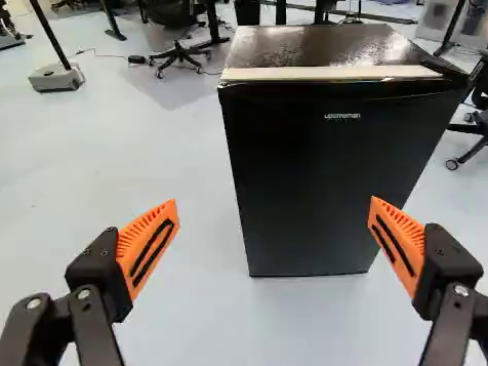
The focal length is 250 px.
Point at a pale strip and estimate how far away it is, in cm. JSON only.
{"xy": [330, 74], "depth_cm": 47.2}
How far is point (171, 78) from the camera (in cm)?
239.6
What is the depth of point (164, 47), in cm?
275.0
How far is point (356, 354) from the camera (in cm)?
77.6
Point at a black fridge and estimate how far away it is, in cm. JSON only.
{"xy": [330, 172], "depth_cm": 58.6}
